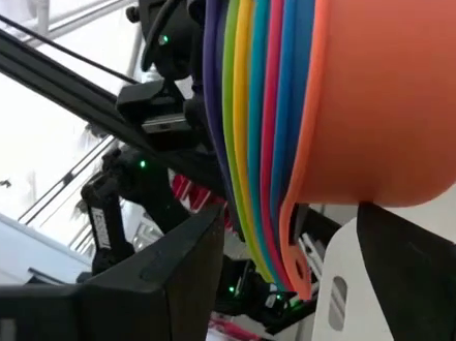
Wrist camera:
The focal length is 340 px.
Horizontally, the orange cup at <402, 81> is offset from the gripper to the right.
